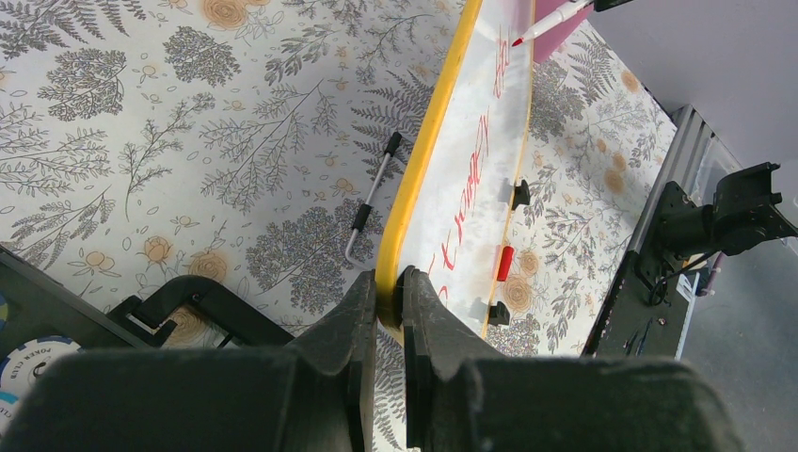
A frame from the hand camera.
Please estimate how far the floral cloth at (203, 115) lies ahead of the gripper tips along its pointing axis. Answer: 21.8 cm
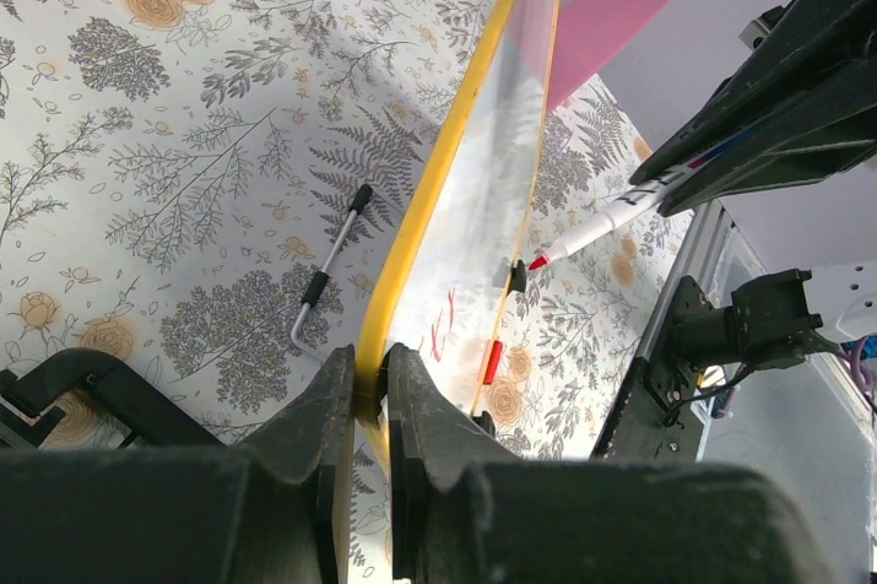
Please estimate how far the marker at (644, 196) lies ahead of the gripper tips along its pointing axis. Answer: 7.7 cm
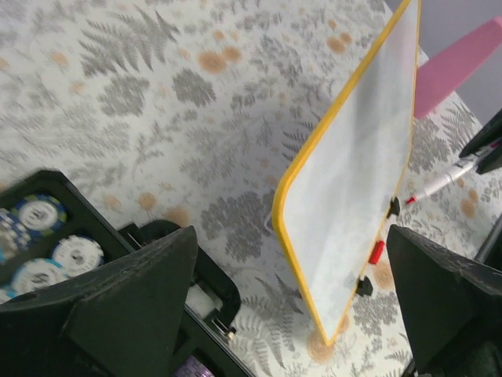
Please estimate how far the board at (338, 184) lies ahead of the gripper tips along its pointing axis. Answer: 11.3 cm
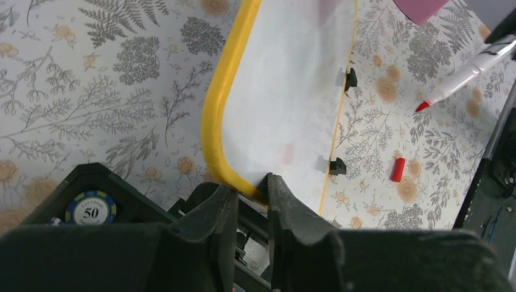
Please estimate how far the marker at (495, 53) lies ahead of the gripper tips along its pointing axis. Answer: 4.4 cm
